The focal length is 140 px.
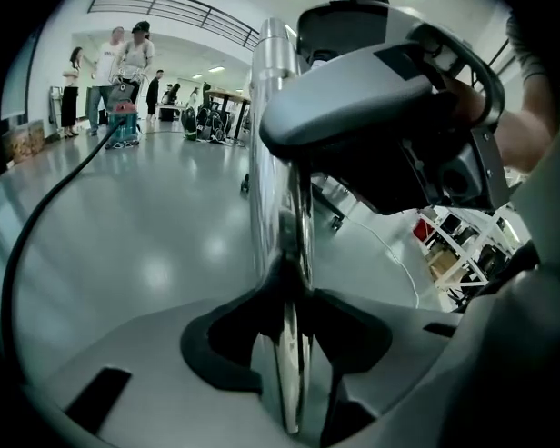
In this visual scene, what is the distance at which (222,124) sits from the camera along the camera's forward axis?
1601 mm

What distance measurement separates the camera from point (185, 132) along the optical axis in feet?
4.494

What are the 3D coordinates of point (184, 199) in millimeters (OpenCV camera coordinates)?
(-465, -118, 585)

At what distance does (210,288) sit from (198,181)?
2.220 feet

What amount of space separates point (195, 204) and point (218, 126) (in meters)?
1.664

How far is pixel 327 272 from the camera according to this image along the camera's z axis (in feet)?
1.721

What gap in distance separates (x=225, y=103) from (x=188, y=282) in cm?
279.5

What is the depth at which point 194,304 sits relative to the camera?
289mm

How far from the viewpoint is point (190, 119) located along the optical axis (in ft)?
4.192

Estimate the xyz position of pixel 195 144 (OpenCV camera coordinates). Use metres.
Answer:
(-1.015, -0.948, 1.371)

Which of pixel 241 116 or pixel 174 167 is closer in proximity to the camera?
pixel 174 167

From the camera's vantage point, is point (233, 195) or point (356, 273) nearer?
point (356, 273)

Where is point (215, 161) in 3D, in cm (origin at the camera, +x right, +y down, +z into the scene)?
(-57.1, -55.7, 109.7)

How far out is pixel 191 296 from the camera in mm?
306

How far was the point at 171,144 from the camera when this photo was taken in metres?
1.199

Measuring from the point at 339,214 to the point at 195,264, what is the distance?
0.793m

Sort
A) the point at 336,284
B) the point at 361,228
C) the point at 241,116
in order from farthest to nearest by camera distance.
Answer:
1. the point at 241,116
2. the point at 361,228
3. the point at 336,284

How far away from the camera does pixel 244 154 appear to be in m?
1.555

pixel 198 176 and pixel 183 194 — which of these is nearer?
pixel 183 194

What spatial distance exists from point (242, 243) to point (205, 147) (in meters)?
1.484

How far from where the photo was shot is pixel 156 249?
35.9 centimetres

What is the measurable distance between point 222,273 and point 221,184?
614 mm

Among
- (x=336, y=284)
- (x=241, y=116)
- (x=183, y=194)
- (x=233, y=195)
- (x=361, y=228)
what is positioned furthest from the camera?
(x=241, y=116)
